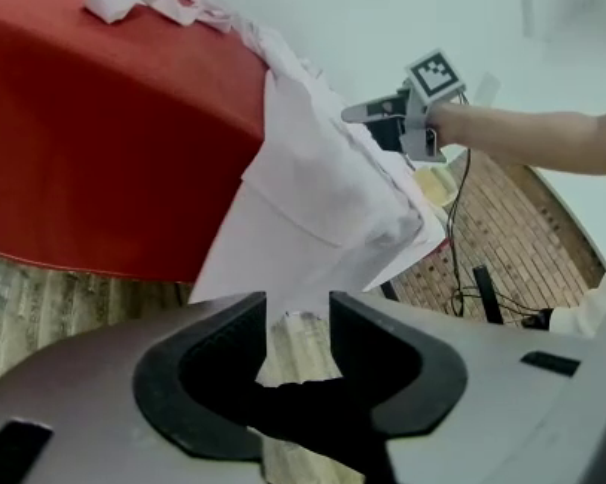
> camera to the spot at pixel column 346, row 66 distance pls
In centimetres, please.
around 79.3 cm
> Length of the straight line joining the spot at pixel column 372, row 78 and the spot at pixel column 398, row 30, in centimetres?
around 26.0 cm
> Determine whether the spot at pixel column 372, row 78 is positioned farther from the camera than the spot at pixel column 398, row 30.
yes
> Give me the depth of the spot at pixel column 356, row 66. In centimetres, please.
around 80.3 cm
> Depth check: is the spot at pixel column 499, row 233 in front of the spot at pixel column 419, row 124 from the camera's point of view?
no
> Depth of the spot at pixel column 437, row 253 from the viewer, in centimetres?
around 155.0 cm
